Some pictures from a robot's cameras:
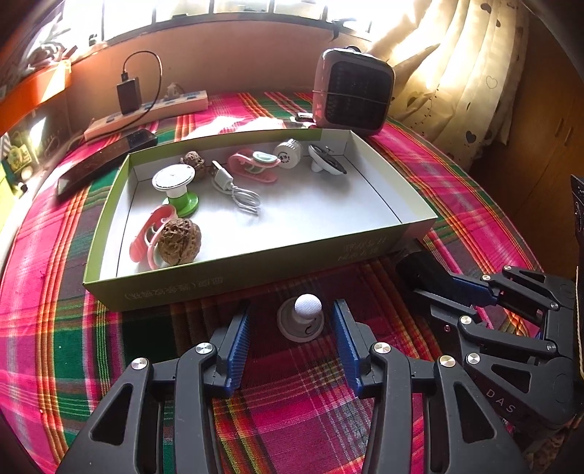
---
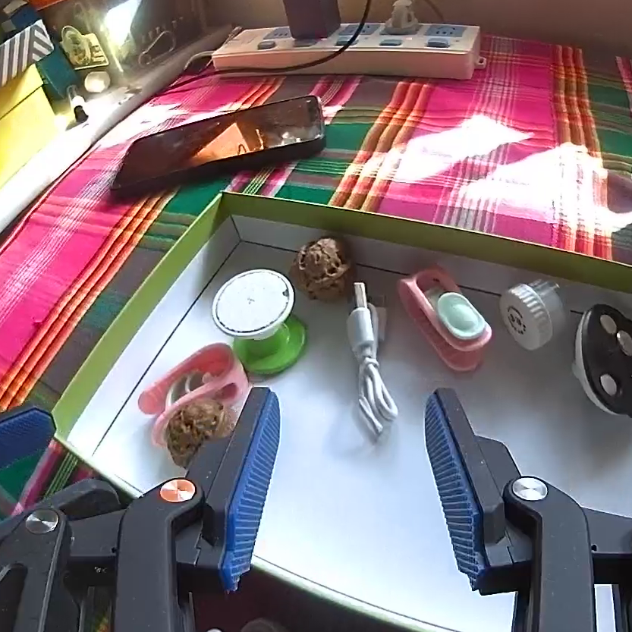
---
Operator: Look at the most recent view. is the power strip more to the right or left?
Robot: right
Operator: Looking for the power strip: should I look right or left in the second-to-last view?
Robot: left
